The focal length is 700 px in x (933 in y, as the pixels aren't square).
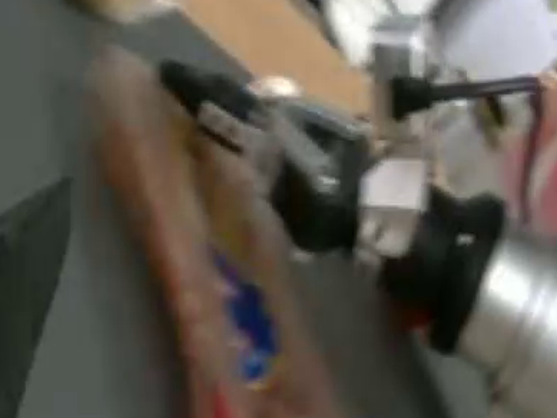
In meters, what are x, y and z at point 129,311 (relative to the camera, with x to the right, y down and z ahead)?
(-0.073, 0.037, 0.340)

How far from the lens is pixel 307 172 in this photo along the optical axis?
340 millimetres

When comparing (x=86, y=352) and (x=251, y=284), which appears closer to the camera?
(x=86, y=352)

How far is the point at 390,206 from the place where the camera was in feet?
1.105

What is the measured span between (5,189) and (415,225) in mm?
194

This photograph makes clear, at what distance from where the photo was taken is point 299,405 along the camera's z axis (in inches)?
13.56

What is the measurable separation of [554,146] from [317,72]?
360 millimetres

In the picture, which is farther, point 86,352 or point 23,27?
point 23,27

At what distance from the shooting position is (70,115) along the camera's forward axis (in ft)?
1.267

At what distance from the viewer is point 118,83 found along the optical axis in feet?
1.280

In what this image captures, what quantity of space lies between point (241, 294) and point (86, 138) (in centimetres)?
11.1

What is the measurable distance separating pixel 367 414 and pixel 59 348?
239 mm

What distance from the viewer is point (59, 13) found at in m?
0.432

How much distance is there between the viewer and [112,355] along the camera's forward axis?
31.6 centimetres

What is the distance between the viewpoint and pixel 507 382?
0.334m

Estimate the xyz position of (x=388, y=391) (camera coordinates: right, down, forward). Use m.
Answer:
(0.082, 0.101, 0.512)

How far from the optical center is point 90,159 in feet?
1.246

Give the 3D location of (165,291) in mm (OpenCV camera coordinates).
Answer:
(-60, 32, 368)

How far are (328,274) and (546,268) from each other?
23.0cm

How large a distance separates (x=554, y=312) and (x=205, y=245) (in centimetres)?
17.2
